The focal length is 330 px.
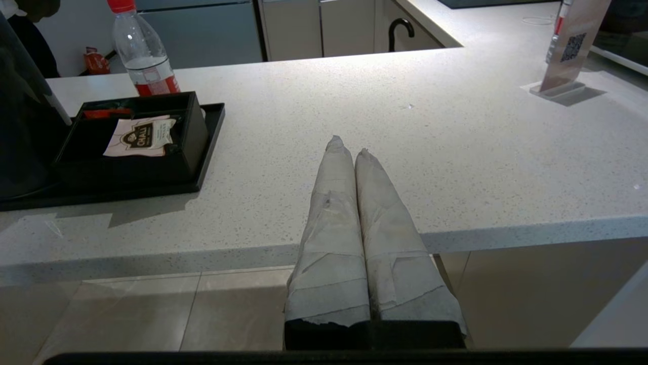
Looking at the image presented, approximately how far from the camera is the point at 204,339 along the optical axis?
122.4 cm

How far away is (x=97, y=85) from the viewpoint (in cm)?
76.5

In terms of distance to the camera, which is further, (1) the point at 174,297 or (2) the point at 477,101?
(1) the point at 174,297

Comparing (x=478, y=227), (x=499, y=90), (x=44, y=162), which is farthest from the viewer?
(x=499, y=90)

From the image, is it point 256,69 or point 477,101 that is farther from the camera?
point 256,69

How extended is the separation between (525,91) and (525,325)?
0.538m

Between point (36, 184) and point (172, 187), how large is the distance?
0.181m

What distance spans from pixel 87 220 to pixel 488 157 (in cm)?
55.0

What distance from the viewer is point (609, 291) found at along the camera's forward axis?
0.550 m

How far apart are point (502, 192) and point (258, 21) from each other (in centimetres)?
190.0

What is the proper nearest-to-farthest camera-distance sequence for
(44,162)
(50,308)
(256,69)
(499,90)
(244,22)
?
(44,162)
(499,90)
(256,69)
(50,308)
(244,22)

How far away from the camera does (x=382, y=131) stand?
1.765 feet

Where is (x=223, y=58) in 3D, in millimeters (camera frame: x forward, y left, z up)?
(2040, 634, 787)

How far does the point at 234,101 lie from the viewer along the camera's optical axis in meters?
0.656

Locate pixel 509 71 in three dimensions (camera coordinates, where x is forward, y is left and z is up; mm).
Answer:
(696, -398, 241)

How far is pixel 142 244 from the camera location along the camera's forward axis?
1.240ft

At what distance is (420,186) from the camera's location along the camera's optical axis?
1.406ft

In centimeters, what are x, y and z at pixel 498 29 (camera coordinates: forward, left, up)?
(94.8, -51.0, 45.2)

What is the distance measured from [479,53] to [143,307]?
4.910 feet

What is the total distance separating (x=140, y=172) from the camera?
0.420 m

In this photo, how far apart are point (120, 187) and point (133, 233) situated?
0.080 metres

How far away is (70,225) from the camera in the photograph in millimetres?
410

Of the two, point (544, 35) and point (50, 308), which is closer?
point (544, 35)
